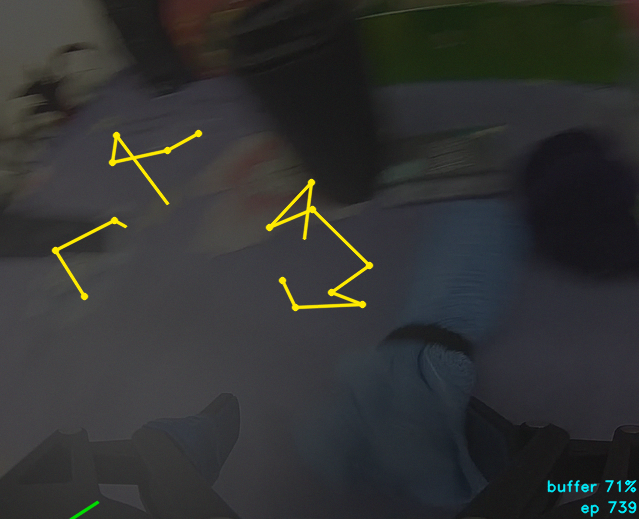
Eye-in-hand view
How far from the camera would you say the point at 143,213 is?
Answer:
13.8 in
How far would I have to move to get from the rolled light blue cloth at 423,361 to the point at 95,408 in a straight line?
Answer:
7.9 in
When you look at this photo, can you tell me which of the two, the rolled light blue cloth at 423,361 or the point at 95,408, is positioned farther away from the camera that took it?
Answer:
the point at 95,408
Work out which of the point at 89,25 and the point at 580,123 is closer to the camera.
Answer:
the point at 580,123
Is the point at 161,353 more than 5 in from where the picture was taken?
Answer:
yes
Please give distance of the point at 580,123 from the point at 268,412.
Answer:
9.6 in
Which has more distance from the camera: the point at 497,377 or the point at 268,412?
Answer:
the point at 268,412
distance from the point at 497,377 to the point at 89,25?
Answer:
36.9 in
